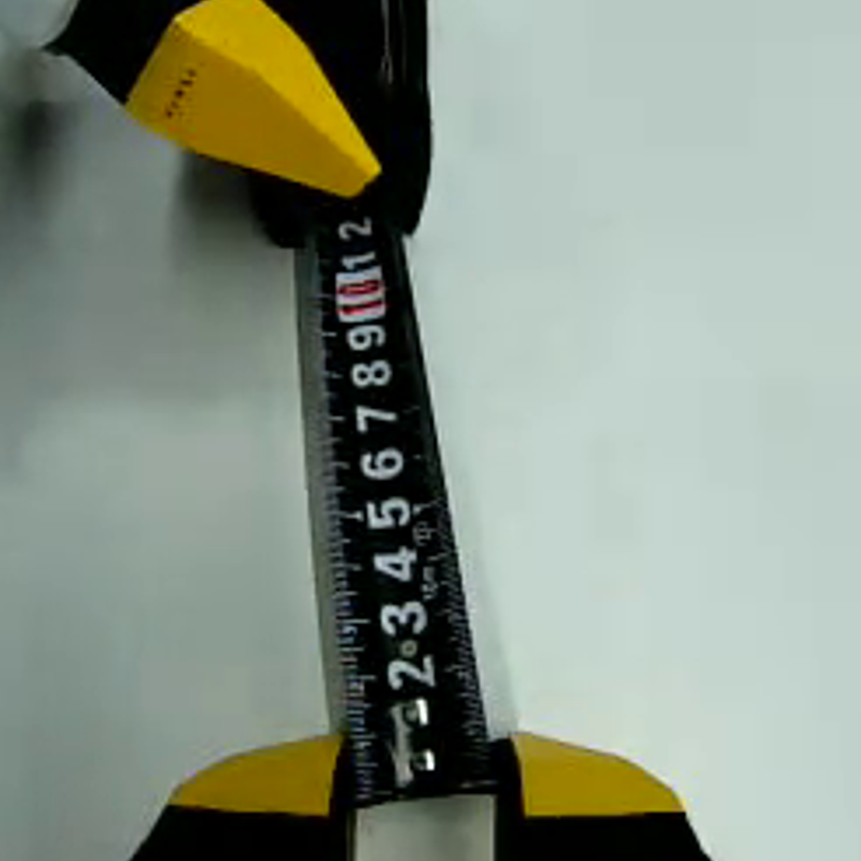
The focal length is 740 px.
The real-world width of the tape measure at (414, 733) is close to 0.022 m.
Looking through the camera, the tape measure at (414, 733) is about 0.106 m away.
